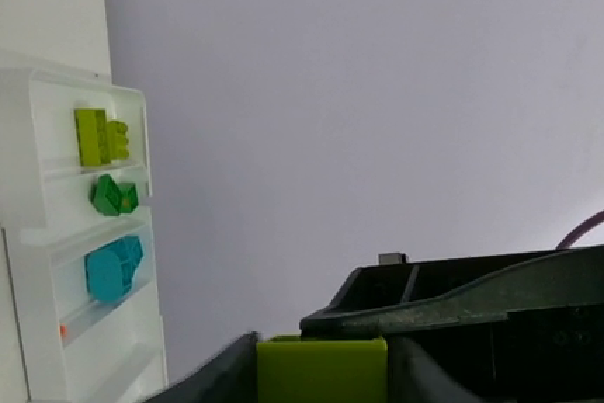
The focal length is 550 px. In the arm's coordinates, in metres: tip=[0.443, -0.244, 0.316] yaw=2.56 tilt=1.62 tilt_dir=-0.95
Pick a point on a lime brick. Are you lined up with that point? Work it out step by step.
Lime brick: at (320, 379)
Where the gripper would land if lowered vertically: left of the picture
Gap right in the picture ≈ 0.011 m
Gap up in the picture ≈ -0.014 m
Picture right, in the arm's axes = (cos(yaw), sin(yaw)) = (cos(2.56), sin(2.56)) = (-0.836, 0.549)
Picture up, in the arm's axes = (-sin(yaw), cos(yaw)) = (-0.549, -0.836)
Move = gap right × picture right + gap up × picture up = 0.011 × (-0.836, 0.549) + (-0.014) × (-0.549, -0.836) = (-0.002, 0.018) m
New position = tip + move = (0.443, -0.244) + (-0.002, 0.018) = (0.441, -0.226) m
Length of the move = √((-0.002)² + 0.018²) = 0.018 m
Lined up (within 0.02 m)? 0.018 < 0.02, so yes
